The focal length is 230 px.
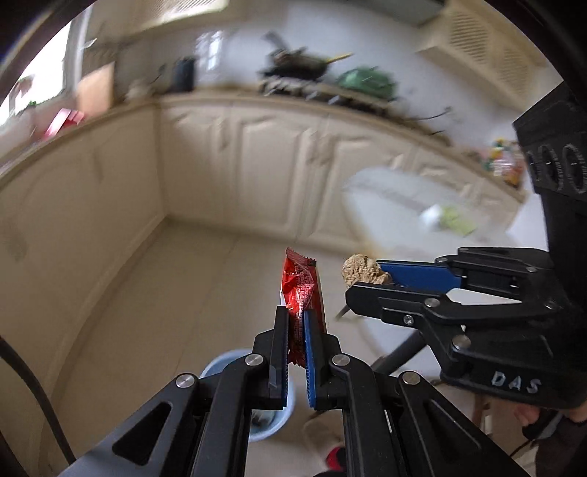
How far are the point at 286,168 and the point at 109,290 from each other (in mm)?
1043

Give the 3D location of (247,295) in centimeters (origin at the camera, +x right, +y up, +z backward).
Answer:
(-22.2, -18.2, -111.3)

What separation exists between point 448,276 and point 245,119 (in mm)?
1070

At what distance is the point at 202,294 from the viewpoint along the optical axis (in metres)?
1.070

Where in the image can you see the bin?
(268, 411)

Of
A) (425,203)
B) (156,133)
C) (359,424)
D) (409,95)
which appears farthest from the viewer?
(409,95)

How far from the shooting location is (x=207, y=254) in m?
1.270

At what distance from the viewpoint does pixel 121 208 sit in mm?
800

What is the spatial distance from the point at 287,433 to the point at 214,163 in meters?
1.255

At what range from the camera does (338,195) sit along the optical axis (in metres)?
1.100

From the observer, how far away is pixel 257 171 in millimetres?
1093

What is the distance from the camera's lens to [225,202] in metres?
1.253

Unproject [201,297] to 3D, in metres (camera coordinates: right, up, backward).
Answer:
(-0.441, -0.186, -1.058)

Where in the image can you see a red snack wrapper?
(301, 286)

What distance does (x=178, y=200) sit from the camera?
4.227 feet

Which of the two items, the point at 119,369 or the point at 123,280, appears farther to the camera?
the point at 123,280

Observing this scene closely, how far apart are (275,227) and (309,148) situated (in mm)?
503

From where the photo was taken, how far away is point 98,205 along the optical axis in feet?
2.128

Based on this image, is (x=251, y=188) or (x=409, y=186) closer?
(x=409, y=186)
